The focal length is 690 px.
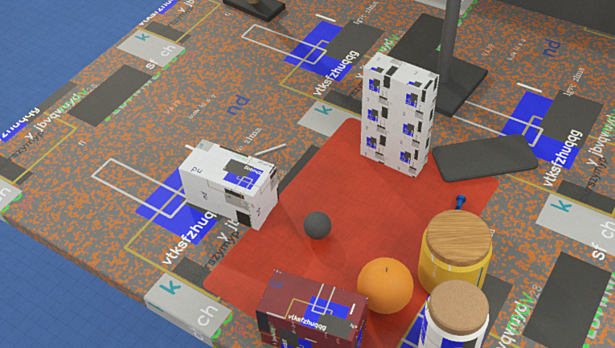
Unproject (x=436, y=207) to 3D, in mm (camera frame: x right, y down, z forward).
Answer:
(186, 49, 1008)

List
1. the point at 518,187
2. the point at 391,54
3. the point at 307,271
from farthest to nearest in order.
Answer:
the point at 391,54, the point at 518,187, the point at 307,271

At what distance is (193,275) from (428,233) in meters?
0.32

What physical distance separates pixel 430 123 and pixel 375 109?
8.1 centimetres

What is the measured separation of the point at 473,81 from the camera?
116.2 centimetres

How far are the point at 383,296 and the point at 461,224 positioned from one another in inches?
5.23

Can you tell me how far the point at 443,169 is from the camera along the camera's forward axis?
1.04m

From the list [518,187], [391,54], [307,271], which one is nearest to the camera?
[307,271]

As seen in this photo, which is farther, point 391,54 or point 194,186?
point 391,54

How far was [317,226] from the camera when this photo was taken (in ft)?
3.11

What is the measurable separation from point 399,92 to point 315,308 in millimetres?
318

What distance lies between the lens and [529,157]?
105.5 cm

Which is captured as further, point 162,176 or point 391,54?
point 391,54

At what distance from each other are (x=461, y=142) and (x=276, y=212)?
0.31 m

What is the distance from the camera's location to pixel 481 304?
751mm

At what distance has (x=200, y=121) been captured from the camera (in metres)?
1.14

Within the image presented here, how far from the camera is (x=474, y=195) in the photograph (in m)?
1.02

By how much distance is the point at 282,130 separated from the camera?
1.12 metres

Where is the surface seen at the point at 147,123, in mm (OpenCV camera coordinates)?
(-266, -84, 1144)

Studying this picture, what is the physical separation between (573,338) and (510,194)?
235mm

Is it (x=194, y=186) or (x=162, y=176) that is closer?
(x=194, y=186)

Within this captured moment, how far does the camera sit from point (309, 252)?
3.159ft

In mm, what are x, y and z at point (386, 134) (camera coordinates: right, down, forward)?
(115, -58, 1016)
